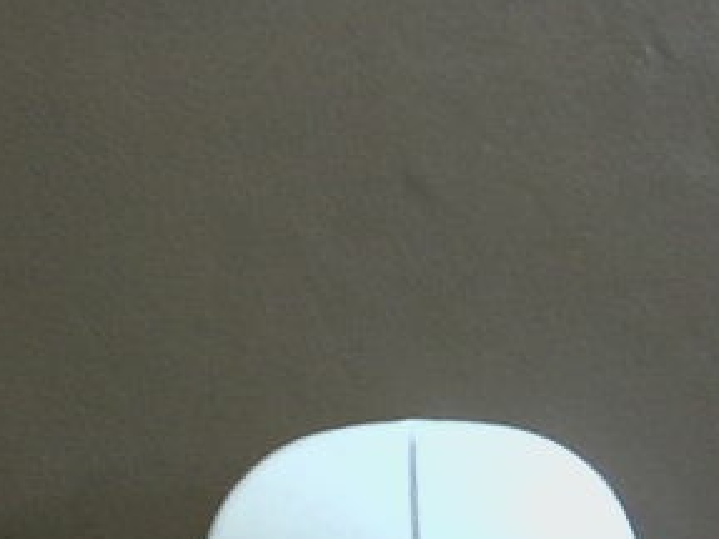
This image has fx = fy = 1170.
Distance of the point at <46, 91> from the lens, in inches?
Close to 6.2 inches.
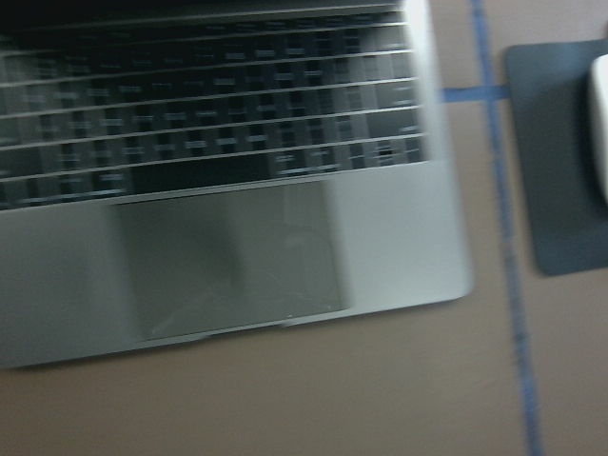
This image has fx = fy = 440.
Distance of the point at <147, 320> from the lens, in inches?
Close to 11.1 inches.
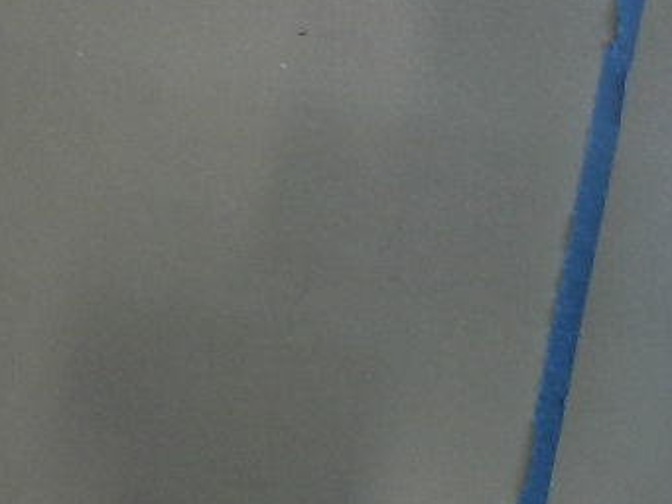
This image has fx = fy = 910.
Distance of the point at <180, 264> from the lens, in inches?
Close to 13.0 inches.
